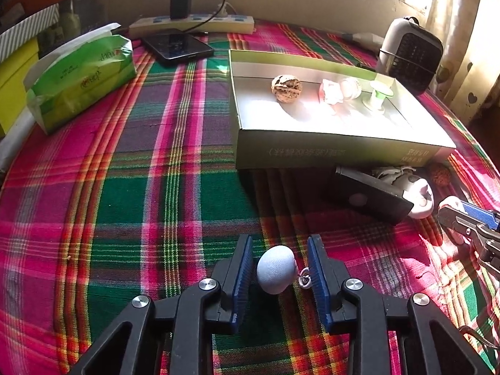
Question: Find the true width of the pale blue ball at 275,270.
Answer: 2.3 cm

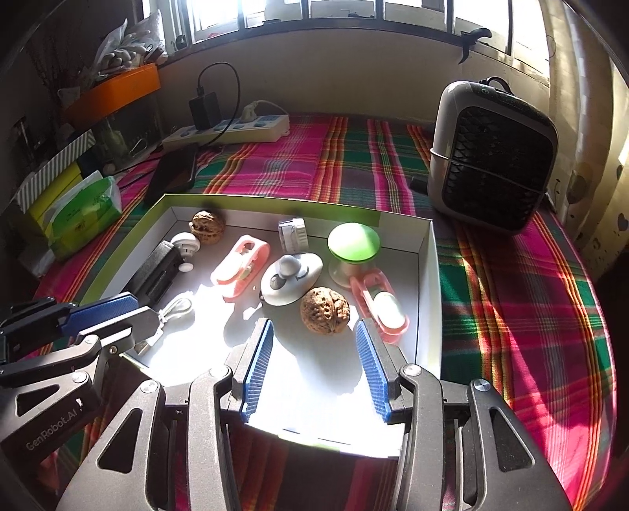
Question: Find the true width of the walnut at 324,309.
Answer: 2.8 cm

